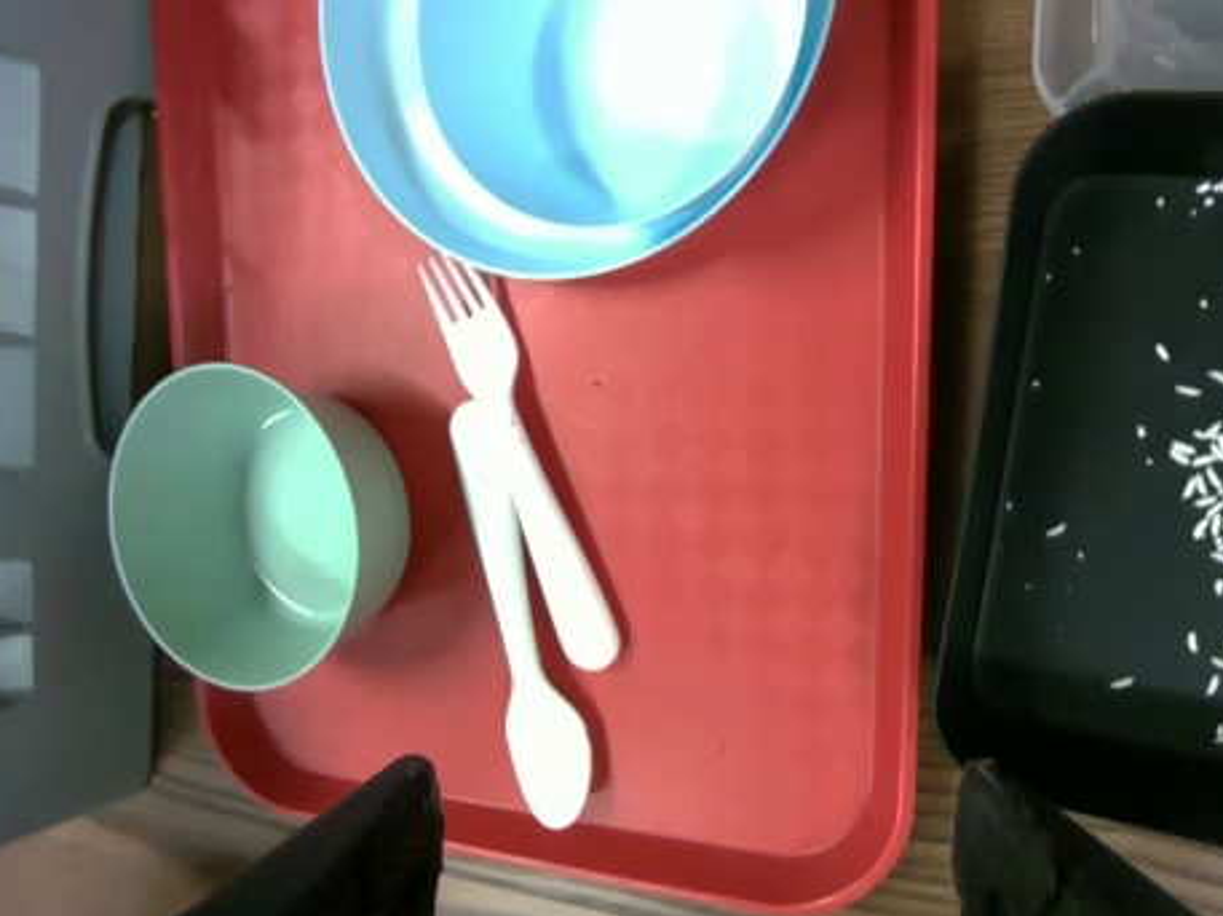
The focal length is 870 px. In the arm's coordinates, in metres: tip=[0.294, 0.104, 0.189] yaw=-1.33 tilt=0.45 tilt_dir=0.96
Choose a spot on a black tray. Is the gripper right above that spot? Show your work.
Black tray: pixel (1111, 748)
Where the gripper would land: (879, 536)
Error right in the picture ≈ 0.072 m
Error up in the picture ≈ -0.061 m
Picture right, in the arm's axes = (cos(yaw), sin(yaw)) = (cos(-1.33), sin(-1.33)) = (0.238, -0.971)
Picture up, in the arm's axes = (-sin(yaw), cos(yaw)) = (0.971, 0.238)
Move = error right × picture right + error up × picture up = 0.072 × (0.238, -0.971) + (-0.061) × (0.971, 0.238) = (-0.042, -0.084) m
Goal = tip + move = (0.294, 0.104) + (-0.042, -0.084) = (0.252, 0.020) m
Length of the move = √((-0.042)² + (-0.084)²) = 0.094 m
Lined up (within 0.02 m)? 0.094 ≥ 0.02, so no
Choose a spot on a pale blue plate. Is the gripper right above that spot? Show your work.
Pale blue plate: pixel (499, 237)
Where the gripper would land: (879, 536)
Error right in the picture ≈ -0.133 m
Error up in the picture ≈ 0.100 m
Picture right, in the arm's axes = (cos(yaw), sin(yaw)) = (cos(-1.33), sin(-1.33)) = (0.238, -0.971)
Picture up, in the arm's axes = (-sin(yaw), cos(yaw)) = (0.971, 0.238)
Move = error right × picture right + error up × picture up = -0.133 × (0.238, -0.971) + 0.100 × (0.971, 0.238) = (0.065, 0.153) m
Goal = tip + move = (0.294, 0.104) + (0.065, 0.153) = (0.359, 0.257) m
Length of the move = √(0.065² + 0.153²) = 0.166 m
Lined up (within 0.02 m)? 0.166 ≥ 0.02, so no
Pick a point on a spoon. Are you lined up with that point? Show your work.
Spoon: pixel (547, 727)
Where the gripper would land: (879, 536)
Error right in the picture ≈ -0.118 m
Error up in the picture ≈ -0.076 m
Picture right, in the arm's axes = (cos(yaw), sin(yaw)) = (cos(-1.33), sin(-1.33)) = (0.238, -0.971)
Picture up, in the arm's axes = (-sin(yaw), cos(yaw)) = (0.971, 0.238)
Move = error right × picture right + error up × picture up = -0.118 × (0.238, -0.971) + (-0.076) × (0.971, 0.238) = (-0.102, 0.096) m
Goal = tip + move = (0.294, 0.104) + (-0.102, 0.096) = (0.192, 0.200) m
Length of the move = √((-0.102)² + 0.096²) = 0.140 m
Lined up (within 0.02 m)? 0.140 ≥ 0.02, so no
